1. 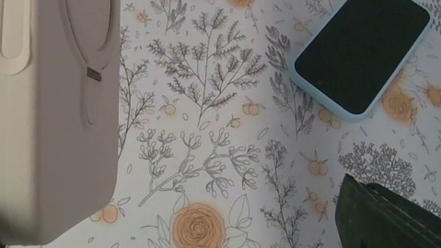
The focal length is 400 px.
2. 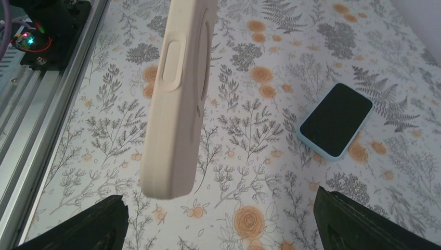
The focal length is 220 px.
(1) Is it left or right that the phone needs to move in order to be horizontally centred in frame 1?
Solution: left
